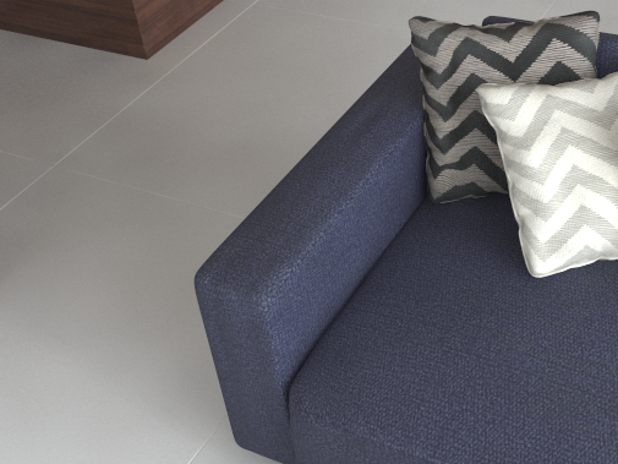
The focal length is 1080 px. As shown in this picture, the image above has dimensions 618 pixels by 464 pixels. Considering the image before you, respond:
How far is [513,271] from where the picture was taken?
2.18 m

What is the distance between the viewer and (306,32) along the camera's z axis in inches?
148

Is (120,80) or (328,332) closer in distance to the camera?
(328,332)

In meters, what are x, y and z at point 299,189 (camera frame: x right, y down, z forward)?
(-0.02, -0.09, 2.19)

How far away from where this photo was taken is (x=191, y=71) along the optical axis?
3.65 m

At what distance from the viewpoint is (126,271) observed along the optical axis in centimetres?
288

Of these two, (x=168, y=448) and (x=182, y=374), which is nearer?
(x=168, y=448)

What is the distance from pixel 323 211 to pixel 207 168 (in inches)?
44.2

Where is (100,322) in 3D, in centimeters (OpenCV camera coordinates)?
(-51, 22, 274)

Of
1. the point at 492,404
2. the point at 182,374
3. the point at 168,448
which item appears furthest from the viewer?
the point at 182,374

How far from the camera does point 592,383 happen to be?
1.94m

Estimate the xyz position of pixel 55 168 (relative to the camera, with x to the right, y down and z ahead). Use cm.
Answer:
(-76, -19, 330)

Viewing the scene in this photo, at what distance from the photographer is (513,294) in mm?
2123

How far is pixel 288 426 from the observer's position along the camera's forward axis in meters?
2.17

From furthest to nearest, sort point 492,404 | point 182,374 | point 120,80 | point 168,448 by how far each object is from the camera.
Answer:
1. point 120,80
2. point 182,374
3. point 168,448
4. point 492,404

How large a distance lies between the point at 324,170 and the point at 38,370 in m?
0.90

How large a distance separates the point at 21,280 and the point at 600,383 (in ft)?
5.26

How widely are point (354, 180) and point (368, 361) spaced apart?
37cm

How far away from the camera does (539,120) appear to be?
2.15m

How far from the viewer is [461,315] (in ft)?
6.90

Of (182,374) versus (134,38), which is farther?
(134,38)

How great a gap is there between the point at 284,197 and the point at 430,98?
40 centimetres

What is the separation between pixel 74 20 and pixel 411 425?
240 cm
